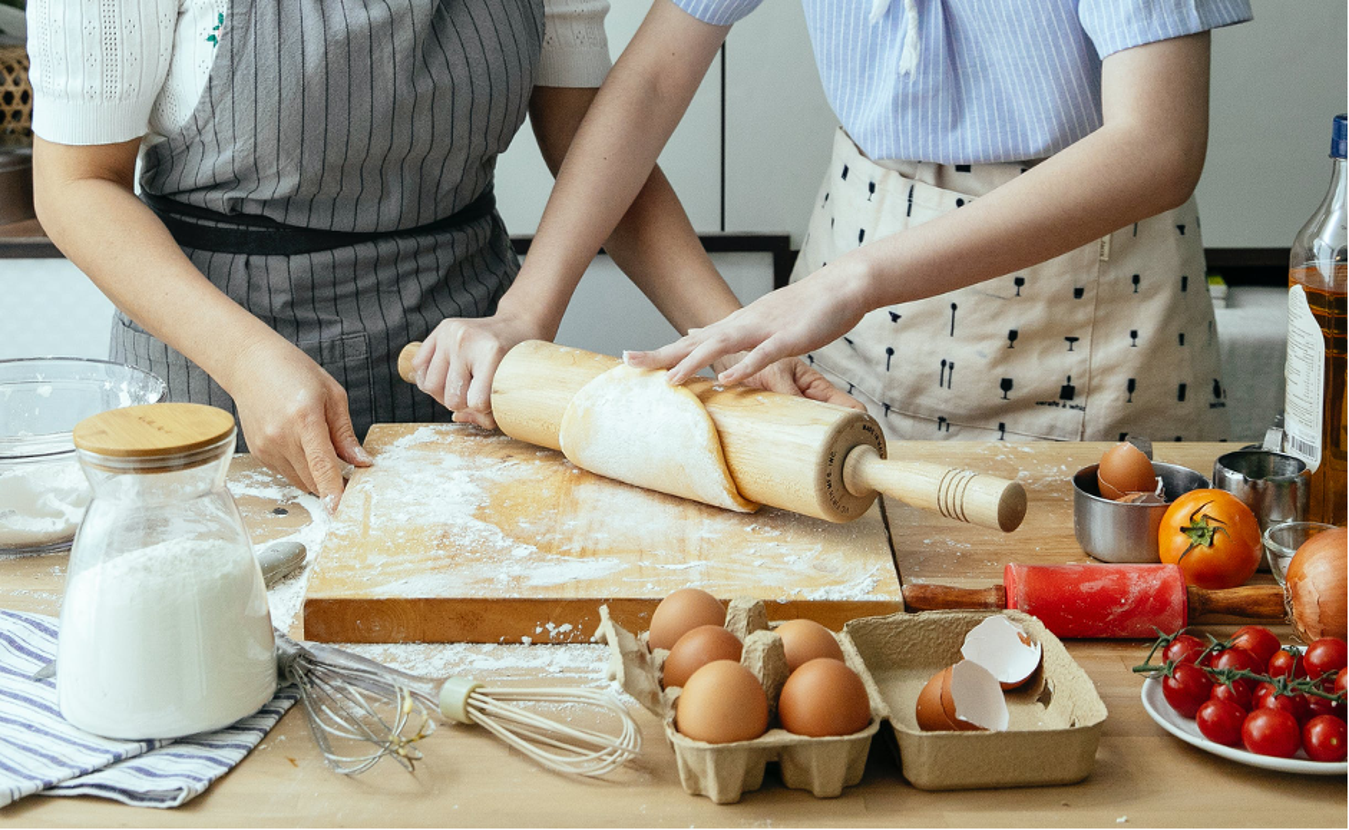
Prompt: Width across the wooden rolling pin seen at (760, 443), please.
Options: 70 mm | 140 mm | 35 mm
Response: 70 mm

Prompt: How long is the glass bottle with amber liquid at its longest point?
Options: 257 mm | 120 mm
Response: 257 mm

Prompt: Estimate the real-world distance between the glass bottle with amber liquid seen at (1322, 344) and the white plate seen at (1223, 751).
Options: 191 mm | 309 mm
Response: 309 mm

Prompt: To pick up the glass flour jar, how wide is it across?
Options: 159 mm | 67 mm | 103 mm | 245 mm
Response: 103 mm

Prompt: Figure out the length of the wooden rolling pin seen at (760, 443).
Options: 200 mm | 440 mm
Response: 440 mm

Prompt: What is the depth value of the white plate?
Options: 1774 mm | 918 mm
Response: 918 mm

